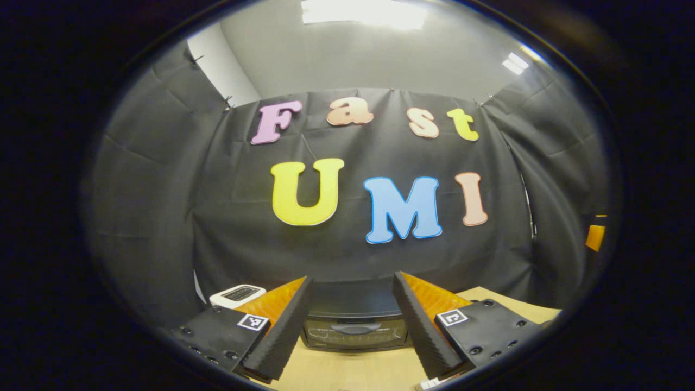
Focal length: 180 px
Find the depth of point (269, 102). roughly 924 mm
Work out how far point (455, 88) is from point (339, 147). roughly 1994 mm
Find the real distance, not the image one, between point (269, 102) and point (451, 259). roughly 1519 mm
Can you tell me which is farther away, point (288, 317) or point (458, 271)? point (458, 271)
